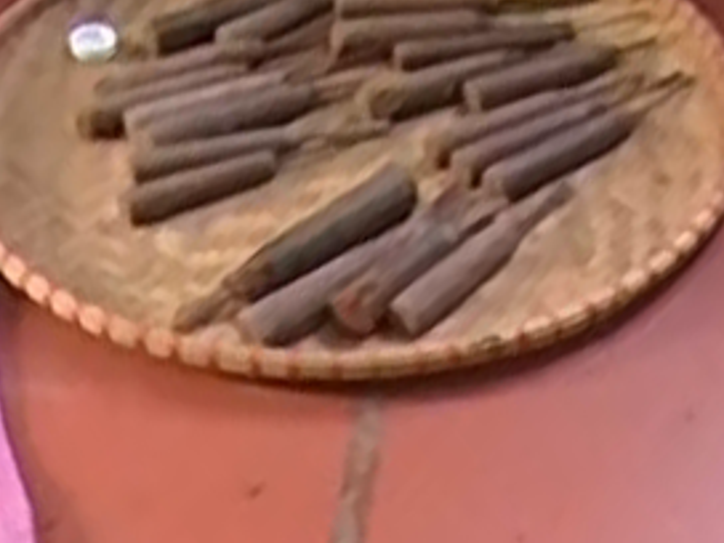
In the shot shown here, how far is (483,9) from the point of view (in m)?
1.17

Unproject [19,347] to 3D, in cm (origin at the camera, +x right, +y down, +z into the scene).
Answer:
(-18.2, 4.1, 96.7)

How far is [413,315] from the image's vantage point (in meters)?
0.96

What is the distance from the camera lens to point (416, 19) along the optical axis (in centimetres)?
116.2

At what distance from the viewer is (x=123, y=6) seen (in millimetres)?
1198

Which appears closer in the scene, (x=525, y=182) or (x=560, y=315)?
(x=560, y=315)

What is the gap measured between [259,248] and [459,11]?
25.3 centimetres

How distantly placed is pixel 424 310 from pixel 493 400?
68 mm

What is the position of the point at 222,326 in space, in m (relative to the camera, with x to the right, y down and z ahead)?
(-0.074, 0.029, 0.949)

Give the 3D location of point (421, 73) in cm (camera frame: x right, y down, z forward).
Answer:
(3.8, -12.5, 112.3)

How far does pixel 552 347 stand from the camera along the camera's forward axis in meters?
0.94

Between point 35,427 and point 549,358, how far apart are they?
27.2 cm

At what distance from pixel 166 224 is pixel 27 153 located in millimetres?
114

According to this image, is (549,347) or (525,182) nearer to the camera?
(549,347)

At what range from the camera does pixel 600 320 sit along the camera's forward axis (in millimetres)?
951

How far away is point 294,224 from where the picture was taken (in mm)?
1037

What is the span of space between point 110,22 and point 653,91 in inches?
14.13

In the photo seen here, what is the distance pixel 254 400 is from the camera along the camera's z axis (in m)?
0.94

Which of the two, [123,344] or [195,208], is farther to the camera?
[195,208]

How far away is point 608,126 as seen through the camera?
3.534ft

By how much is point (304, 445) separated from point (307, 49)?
32.0 centimetres
